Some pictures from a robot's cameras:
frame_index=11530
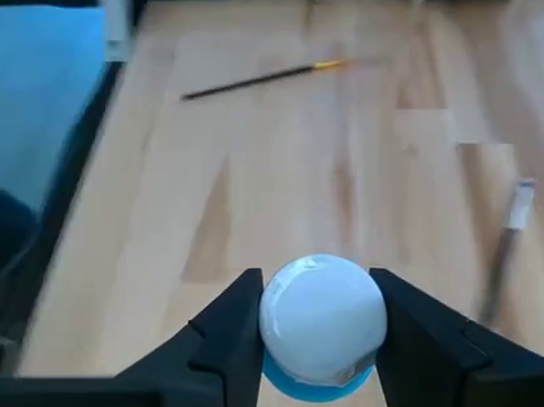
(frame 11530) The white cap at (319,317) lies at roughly 8.8 cm from the camera.
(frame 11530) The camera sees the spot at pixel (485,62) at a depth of 40.3 cm.
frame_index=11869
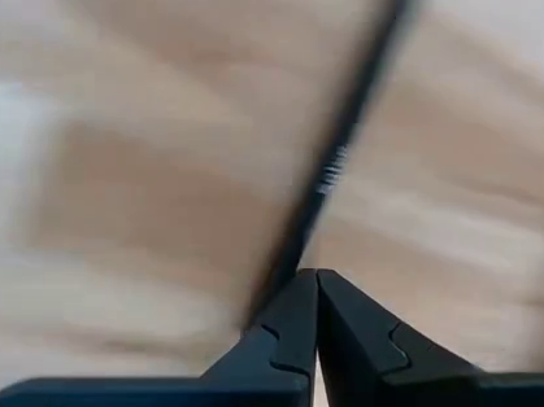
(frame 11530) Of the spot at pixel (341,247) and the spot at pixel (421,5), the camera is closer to the spot at pixel (341,247).
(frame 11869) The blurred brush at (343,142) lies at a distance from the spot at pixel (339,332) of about 4.3 cm.
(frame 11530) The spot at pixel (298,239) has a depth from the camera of 31.6 cm.
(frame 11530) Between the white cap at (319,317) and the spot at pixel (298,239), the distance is 22.9 cm.
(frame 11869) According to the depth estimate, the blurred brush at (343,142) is 9.6 cm from the camera.
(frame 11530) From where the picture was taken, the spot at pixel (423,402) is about 7.0 cm away.
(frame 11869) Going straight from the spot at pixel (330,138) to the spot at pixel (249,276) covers 4.0 cm.
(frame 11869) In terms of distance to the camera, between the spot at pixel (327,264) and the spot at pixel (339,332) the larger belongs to the spot at pixel (327,264).
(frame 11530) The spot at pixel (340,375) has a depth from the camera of 8.5 cm.
